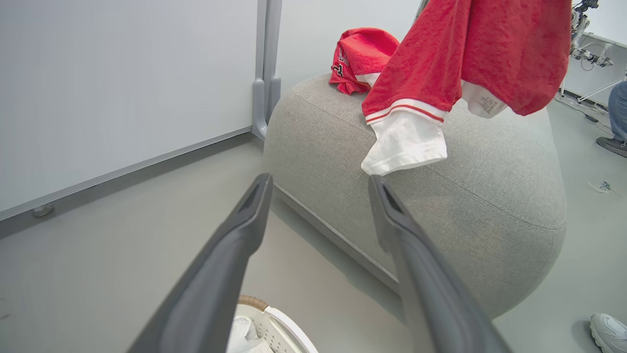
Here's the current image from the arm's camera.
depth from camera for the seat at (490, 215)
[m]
0.319 metres.
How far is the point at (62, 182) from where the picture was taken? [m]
0.464 metres.
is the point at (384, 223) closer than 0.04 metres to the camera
No.
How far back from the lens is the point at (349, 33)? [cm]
45.9 centimetres.
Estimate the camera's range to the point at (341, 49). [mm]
437 millimetres.
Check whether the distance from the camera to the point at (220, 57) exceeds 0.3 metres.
Yes.
